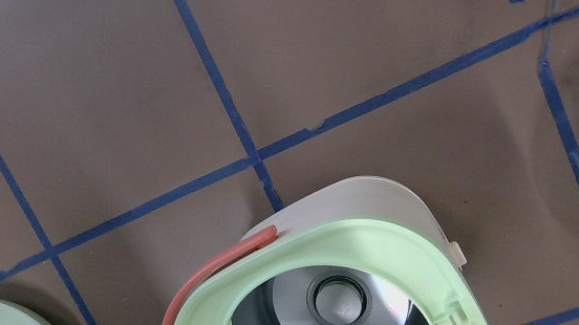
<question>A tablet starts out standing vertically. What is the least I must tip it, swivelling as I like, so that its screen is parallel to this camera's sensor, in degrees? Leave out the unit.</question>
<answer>74</answer>
